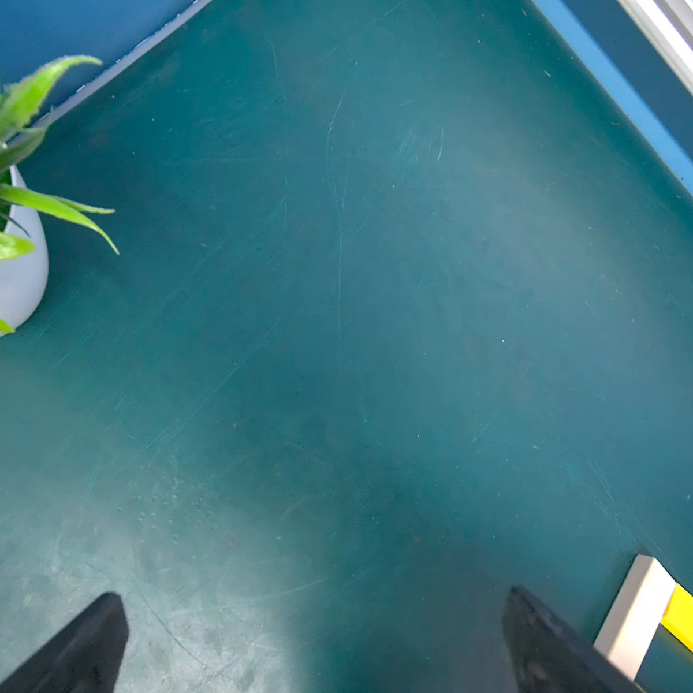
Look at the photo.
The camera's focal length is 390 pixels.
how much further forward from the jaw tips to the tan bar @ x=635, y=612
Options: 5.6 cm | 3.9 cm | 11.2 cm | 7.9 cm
11.2 cm
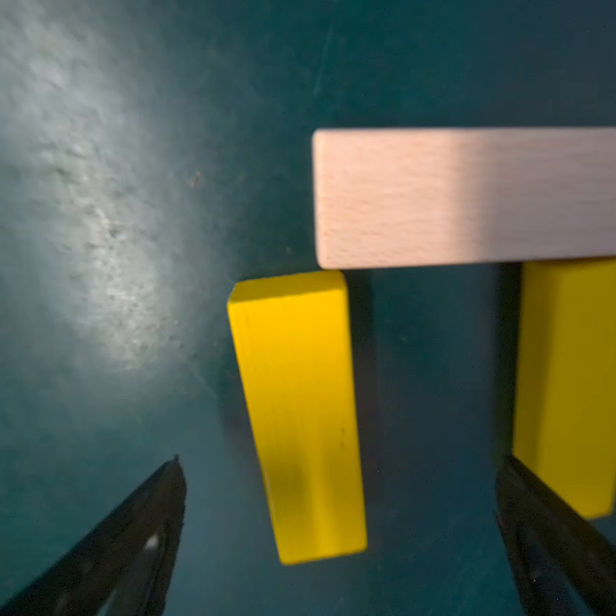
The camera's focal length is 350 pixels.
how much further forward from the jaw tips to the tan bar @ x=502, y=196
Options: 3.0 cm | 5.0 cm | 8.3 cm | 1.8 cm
1.8 cm
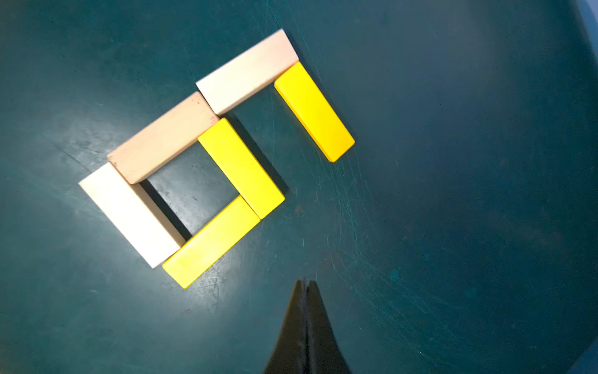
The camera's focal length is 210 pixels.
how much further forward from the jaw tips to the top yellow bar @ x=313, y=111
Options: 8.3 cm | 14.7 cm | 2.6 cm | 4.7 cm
14.7 cm
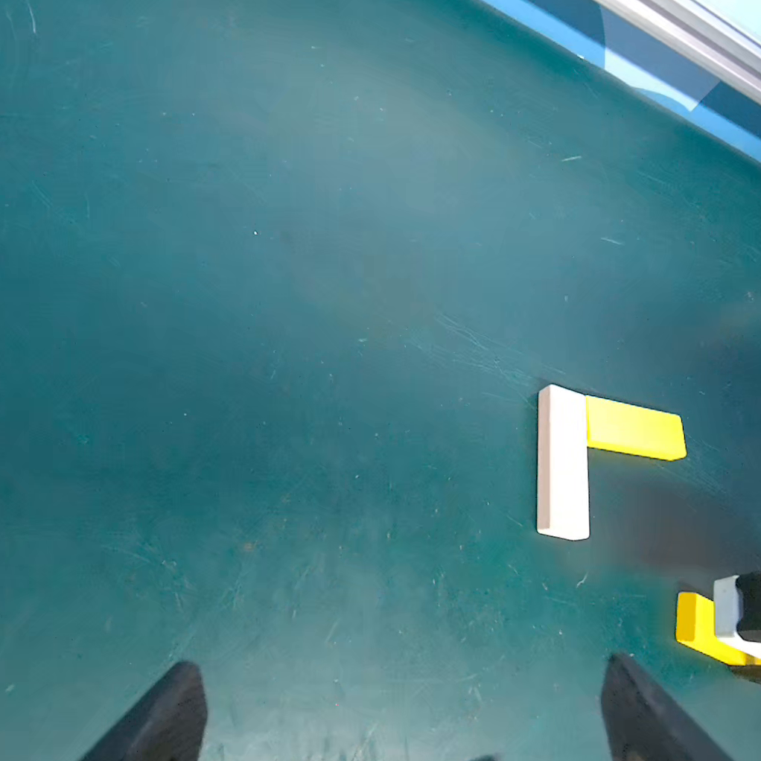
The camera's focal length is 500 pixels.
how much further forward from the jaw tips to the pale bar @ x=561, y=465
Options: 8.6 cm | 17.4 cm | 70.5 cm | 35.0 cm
17.4 cm
